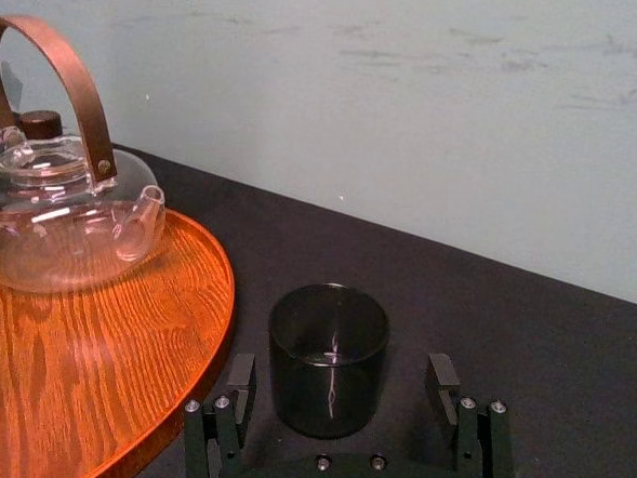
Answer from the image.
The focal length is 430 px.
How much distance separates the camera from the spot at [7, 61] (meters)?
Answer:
That's 0.705 m.
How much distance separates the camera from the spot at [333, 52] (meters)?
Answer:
That's 0.400 m.
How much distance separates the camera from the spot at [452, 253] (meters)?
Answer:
That's 0.399 m.
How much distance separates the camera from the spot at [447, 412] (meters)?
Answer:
That's 0.151 m.
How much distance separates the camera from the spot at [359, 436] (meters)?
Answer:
That's 0.235 m.
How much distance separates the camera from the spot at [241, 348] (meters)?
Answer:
That's 0.290 m.
